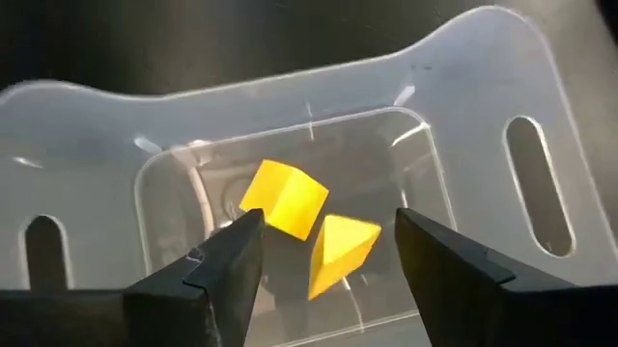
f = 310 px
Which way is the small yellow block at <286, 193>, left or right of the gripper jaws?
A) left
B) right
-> A)
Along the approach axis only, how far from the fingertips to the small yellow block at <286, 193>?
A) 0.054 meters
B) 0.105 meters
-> A)
